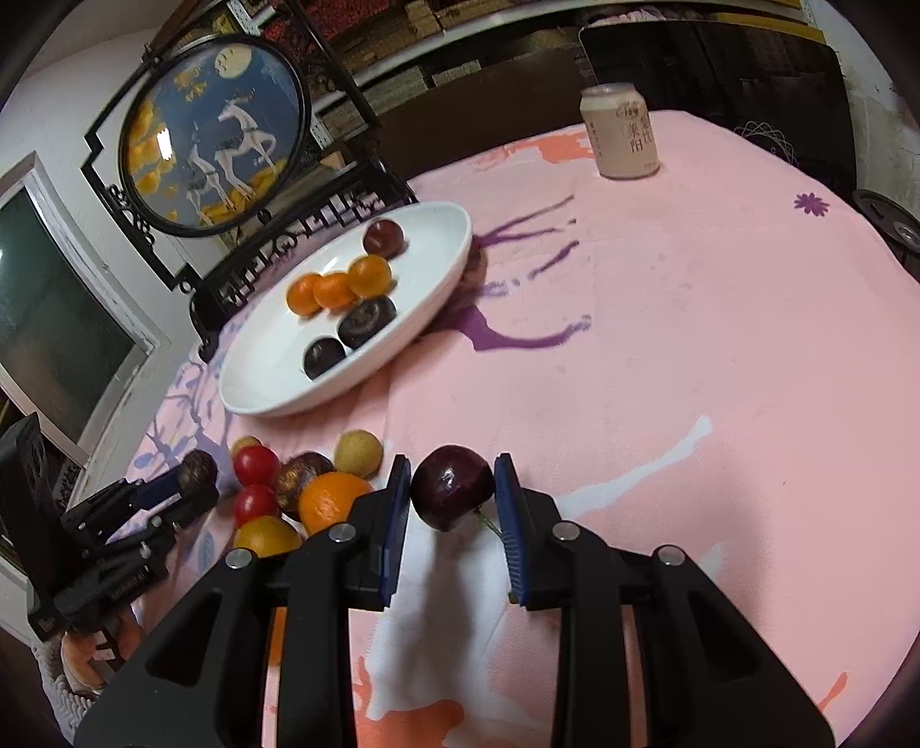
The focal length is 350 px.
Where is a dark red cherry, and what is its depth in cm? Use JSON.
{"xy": [452, 485], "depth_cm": 11.4}
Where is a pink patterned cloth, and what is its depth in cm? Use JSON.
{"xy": [690, 344], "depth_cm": 14.0}
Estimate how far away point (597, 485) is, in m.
0.124
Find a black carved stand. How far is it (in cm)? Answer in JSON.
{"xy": [213, 138], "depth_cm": 31.1}
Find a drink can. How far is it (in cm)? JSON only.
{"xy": [620, 132], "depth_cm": 23.0}
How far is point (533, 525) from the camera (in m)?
0.084
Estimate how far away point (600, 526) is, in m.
0.113
